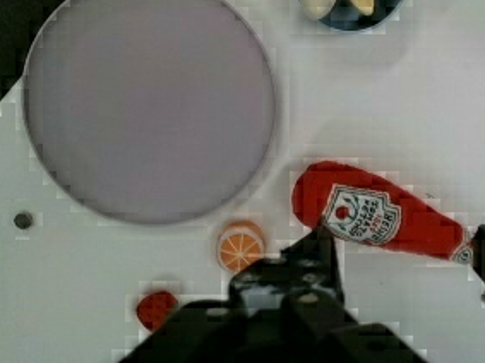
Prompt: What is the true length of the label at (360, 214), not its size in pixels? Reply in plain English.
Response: End to end, the label at (360, 214) spans about 7.0 cm.

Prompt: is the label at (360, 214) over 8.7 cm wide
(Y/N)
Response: N.

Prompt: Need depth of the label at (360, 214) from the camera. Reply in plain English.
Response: The z-distance from the camera to the label at (360, 214) is 49.4 cm.

